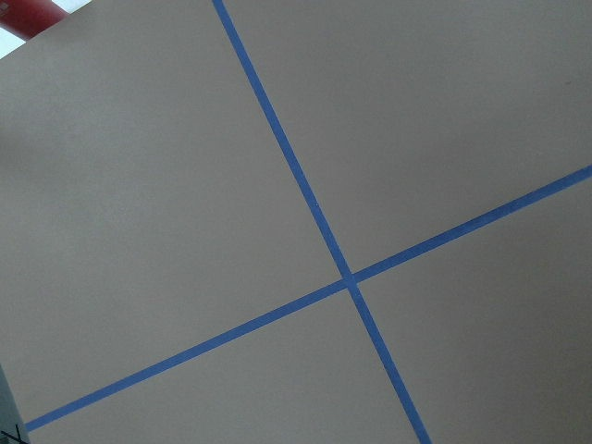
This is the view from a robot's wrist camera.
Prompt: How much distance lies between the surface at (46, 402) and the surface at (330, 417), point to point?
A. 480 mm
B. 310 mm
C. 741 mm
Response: B. 310 mm

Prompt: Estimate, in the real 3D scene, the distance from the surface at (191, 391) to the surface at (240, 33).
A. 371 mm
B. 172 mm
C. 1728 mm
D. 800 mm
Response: A. 371 mm

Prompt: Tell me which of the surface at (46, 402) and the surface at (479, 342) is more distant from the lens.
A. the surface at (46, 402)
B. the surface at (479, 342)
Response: A. the surface at (46, 402)

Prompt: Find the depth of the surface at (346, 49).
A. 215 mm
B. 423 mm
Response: B. 423 mm

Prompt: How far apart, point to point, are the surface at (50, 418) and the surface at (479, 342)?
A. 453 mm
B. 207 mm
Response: A. 453 mm

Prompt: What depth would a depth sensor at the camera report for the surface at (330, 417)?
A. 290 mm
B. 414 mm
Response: B. 414 mm

